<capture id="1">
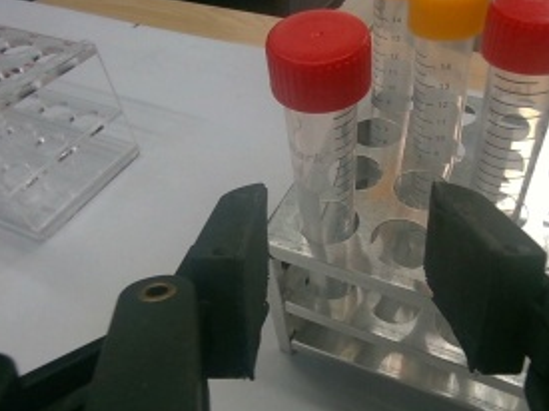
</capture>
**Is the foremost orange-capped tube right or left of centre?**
right

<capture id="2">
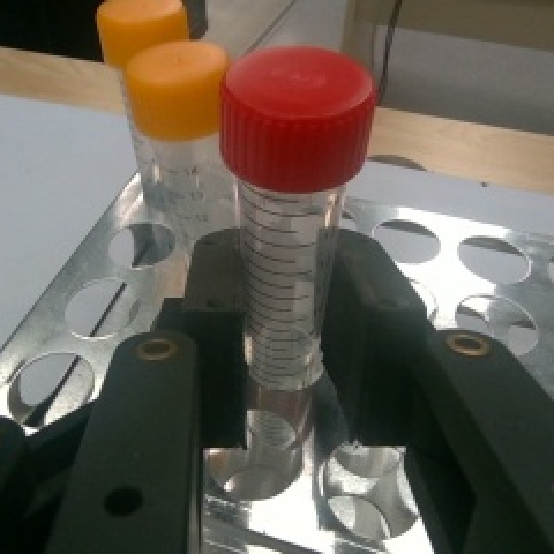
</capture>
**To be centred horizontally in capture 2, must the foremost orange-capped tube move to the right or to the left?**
right

